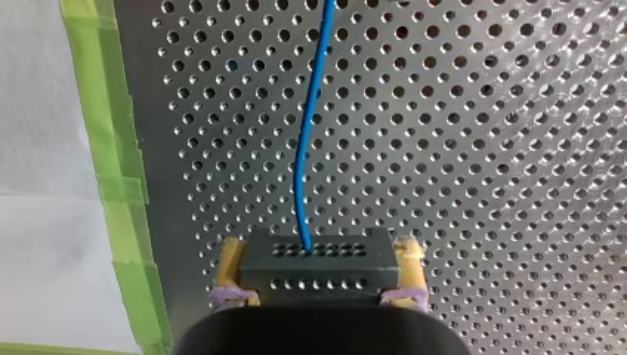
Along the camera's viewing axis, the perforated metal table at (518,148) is 32.7 cm out.
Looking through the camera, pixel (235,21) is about 30.6 cm away.
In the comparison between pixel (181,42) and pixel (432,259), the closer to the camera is pixel (181,42).
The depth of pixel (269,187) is 36.9 cm.
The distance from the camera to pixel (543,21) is 28.6 cm.
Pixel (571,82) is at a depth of 30.1 cm.
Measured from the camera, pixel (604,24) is 28.2 cm away.
